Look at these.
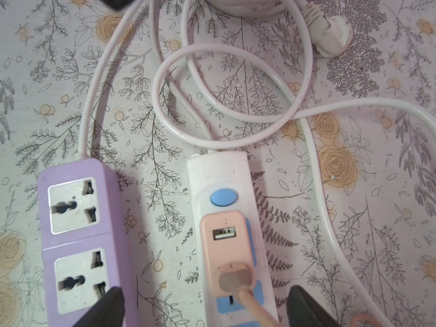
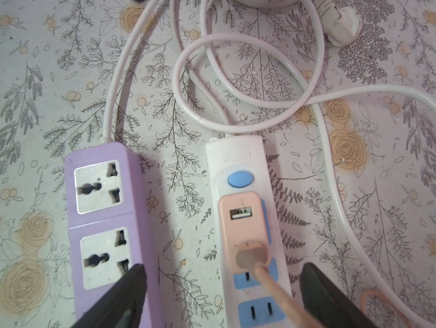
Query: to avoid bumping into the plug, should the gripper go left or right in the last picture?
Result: left
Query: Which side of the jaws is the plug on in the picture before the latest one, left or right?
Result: right
